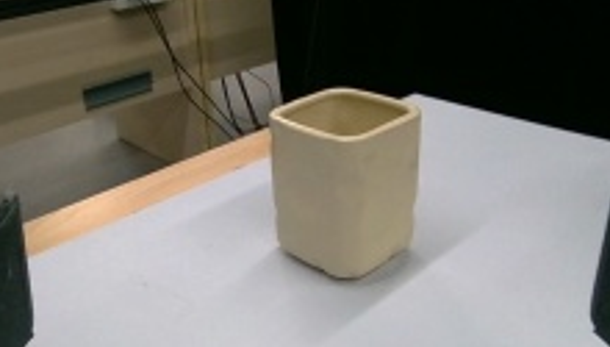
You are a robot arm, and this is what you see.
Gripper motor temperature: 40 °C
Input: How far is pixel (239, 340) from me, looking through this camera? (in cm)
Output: 36.5 centimetres
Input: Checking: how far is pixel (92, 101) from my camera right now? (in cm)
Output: 157.4 centimetres
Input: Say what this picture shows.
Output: It shows a cream, open-topped square container standing on a light grey surface between two dark gripper fingers.
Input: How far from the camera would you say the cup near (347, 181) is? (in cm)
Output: 37.5 centimetres
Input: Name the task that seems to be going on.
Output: Possibly reaching to grasp the container.
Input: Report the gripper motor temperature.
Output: The gripper motor temperature is 40 °C.
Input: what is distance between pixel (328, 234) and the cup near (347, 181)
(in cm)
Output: 4.2 centimetres
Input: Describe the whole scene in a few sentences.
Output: A cream-coloured, square container with rounded corners and an open top stands on a pale grey surface with a wooden edge. Dark gripper fingers show at the left and right edges of the view. Behind the surface are a beige panel with a dark rectangular slot, some hanging cables and a large black area.
